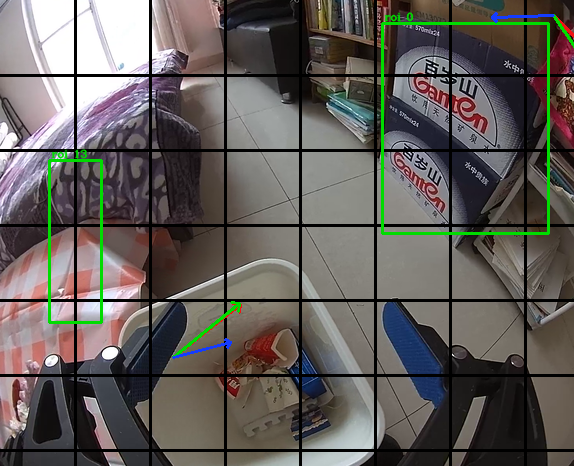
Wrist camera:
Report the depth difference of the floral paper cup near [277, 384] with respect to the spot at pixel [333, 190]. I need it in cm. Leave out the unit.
-30.8
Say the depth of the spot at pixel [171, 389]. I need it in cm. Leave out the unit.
24.1
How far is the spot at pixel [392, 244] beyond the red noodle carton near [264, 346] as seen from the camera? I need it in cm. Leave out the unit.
19.1
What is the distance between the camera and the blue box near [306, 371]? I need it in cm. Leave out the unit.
35.5
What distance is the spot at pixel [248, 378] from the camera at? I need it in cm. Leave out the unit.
35.9
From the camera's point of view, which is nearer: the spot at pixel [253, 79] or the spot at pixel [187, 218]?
spot at pixel [187, 218]
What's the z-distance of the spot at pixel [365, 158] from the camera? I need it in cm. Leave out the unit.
73.5
